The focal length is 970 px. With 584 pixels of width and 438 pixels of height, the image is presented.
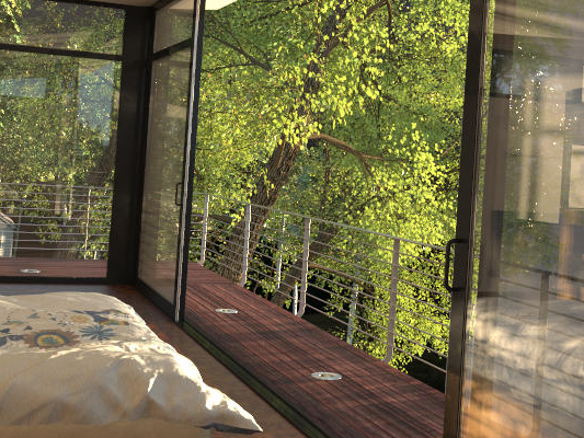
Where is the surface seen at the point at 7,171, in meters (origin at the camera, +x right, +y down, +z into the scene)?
(-2.42, -0.41, 8.36)

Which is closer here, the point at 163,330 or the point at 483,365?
the point at 483,365

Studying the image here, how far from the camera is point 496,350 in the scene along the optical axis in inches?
114

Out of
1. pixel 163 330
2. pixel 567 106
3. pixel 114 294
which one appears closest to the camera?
pixel 567 106

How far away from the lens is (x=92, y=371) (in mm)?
2786

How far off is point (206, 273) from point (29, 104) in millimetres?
2564

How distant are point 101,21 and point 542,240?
6.55 meters

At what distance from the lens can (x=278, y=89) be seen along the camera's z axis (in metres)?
10.6

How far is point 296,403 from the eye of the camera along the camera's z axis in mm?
4889

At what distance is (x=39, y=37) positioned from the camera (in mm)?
8355

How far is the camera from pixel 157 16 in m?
8.29

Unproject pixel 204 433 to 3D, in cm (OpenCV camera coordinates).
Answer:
(-25, 60, 282)

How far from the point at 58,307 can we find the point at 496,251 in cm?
182

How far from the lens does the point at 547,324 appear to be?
104 inches

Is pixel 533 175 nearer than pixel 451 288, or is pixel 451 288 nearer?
pixel 533 175

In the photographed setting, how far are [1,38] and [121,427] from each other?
623 centimetres

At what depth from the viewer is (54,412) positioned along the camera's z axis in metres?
2.69

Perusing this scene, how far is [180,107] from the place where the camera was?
23.7 feet

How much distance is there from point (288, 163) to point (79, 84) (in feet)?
14.5

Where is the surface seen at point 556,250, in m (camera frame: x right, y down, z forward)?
(0.72, 0.08, 2.61)

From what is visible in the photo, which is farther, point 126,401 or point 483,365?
point 483,365

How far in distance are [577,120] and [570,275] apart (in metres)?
0.41

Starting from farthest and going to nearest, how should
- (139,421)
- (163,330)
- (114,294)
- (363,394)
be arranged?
(114,294) → (163,330) → (363,394) → (139,421)
